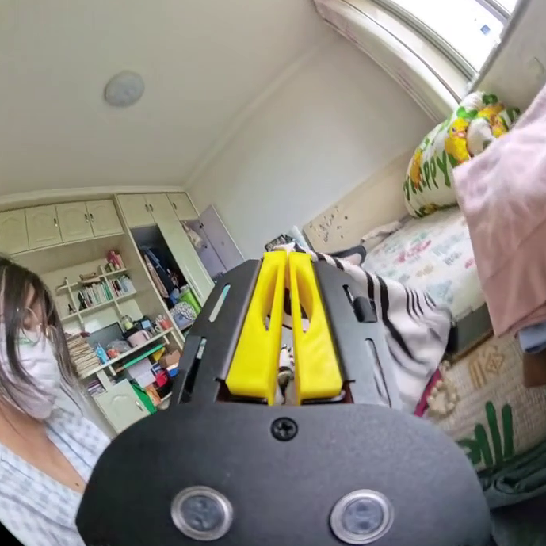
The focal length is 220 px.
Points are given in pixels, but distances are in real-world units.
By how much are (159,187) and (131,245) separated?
1.250 metres

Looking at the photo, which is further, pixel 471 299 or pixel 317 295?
pixel 471 299

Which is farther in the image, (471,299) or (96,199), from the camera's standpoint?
(96,199)

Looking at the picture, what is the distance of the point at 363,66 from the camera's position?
1.769 meters

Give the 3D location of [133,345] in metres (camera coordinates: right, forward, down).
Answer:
(-1.623, 2.248, 0.861)

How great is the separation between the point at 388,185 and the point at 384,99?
3.368 ft

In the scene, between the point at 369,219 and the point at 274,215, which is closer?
the point at 369,219

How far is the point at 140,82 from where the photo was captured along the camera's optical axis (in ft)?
4.882

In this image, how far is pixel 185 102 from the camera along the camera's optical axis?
2071mm

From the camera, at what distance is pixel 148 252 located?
111.22 inches

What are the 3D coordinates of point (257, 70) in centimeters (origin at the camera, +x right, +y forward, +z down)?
(-24.9, 207.2, -252.0)

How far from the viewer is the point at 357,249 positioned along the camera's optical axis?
6.434 ft

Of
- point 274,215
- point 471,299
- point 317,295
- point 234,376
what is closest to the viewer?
point 234,376

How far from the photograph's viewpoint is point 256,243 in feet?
10.662

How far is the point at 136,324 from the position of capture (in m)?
2.528

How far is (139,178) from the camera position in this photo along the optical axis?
111.80 inches

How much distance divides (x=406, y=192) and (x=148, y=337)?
308.3cm

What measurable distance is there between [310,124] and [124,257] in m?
3.094

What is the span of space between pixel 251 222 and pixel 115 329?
2366 mm

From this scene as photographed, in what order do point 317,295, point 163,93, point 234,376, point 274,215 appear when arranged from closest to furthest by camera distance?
point 234,376 → point 317,295 → point 163,93 → point 274,215

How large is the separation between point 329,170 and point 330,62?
1.488 metres

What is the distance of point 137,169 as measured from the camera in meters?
2.630

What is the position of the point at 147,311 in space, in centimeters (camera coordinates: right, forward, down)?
(-172.3, 277.0, 53.5)
